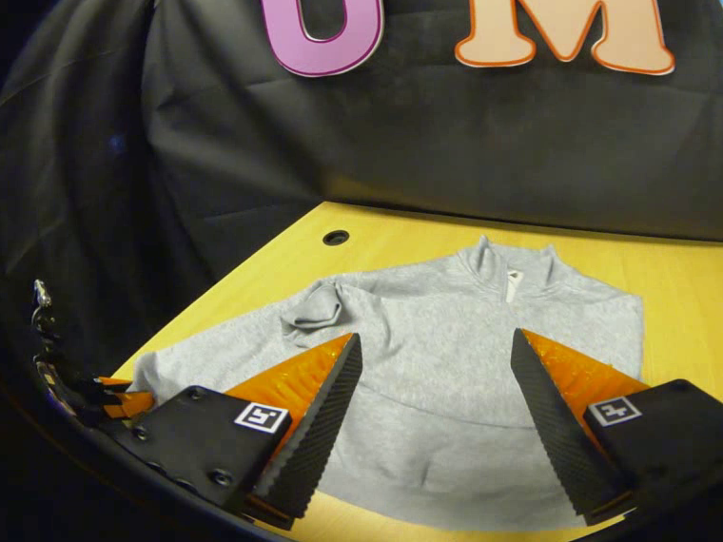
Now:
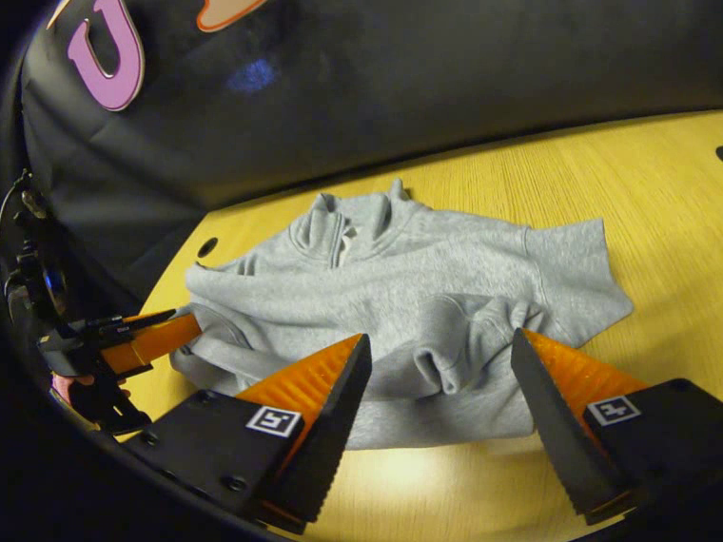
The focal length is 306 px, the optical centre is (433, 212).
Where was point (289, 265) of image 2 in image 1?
[461, 287]
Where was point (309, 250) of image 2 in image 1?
[484, 279]
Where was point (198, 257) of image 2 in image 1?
[323, 243]
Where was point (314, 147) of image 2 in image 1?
[490, 195]
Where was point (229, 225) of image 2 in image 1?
[361, 225]
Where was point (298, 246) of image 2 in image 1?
[472, 273]
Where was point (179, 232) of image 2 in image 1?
[288, 208]
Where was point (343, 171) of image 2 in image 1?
[499, 220]
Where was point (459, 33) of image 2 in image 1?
[636, 155]
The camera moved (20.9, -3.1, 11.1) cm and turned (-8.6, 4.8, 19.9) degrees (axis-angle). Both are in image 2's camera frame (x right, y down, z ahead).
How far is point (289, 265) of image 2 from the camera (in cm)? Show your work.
Match in image 1: (461, 287)
Lens distortion: too large to triangulate
Estimated depth ≈ 35.0 cm
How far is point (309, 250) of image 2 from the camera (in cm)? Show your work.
Match in image 1: (484, 279)
Lens distortion: too large to triangulate
Estimated depth ≈ 35.4 cm
